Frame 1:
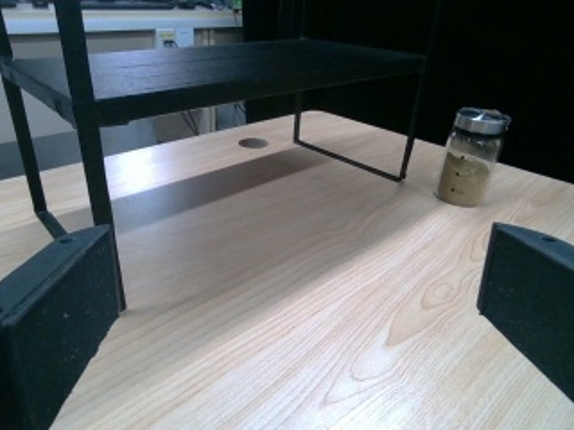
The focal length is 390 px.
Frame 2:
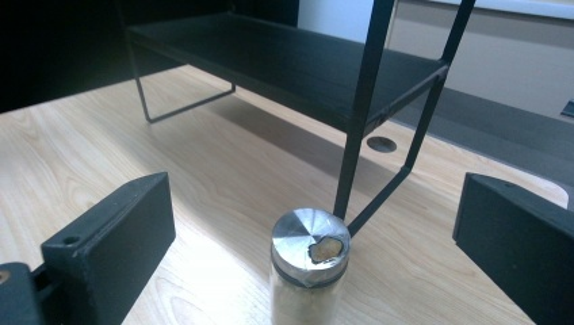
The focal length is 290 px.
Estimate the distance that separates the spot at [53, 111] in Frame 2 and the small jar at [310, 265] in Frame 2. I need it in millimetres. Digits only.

724

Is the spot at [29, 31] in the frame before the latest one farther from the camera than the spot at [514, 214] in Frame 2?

Yep

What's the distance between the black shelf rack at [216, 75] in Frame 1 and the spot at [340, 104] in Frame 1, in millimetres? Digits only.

1182

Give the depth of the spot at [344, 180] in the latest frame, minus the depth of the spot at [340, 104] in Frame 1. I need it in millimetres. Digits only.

-1161

